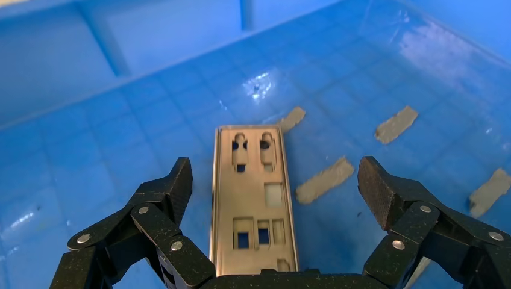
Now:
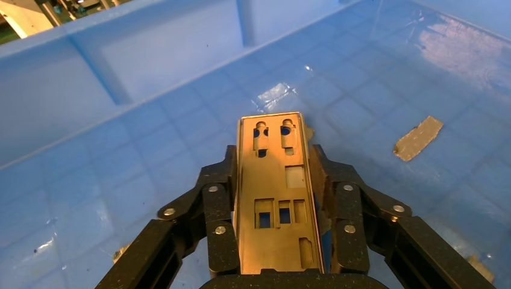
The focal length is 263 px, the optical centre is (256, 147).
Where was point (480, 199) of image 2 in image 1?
[444, 179]
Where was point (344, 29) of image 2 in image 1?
[336, 22]
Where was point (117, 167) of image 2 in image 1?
[116, 135]
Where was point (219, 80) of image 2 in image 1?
[216, 61]
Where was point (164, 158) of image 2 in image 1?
[163, 130]
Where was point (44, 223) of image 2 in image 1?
[43, 184]
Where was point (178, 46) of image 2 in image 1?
[180, 23]
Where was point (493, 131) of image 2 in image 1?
[459, 123]
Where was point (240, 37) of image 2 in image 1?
[239, 21]
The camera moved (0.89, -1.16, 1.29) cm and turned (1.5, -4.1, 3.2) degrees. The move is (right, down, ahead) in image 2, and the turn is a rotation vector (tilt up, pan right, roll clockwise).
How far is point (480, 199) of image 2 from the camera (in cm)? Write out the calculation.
In image 1: (444, 179)
Lens distortion: small
Corrected for the turn = (444, 179) rotated by (-1.5, 4.1, -3.2) degrees = (477, 176)
Disparity in y = 176 - 199 = -23 px
Pixels from centre = 176 - 147 = 29 px
Depth = (focal length × move down - pixels from centre × move ahead) / disparity = (263 × (-1.16) - 29 × 1.29) / (-23) = (-305.08 - 37.41) / (-23) = -342.49 / (-23) = 14.9 cm
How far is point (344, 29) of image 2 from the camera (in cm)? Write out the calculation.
In image 1: (336, 22)
Lens distortion: small
Corrected for the turn = (336, 22) rotated by (-1.5, 4.1, -3.2) degrees = (349, 23)
Disparity in y = 23 - 29 = -6 px, too small to triangulate
Estimated depth ≈ 25.3 cm
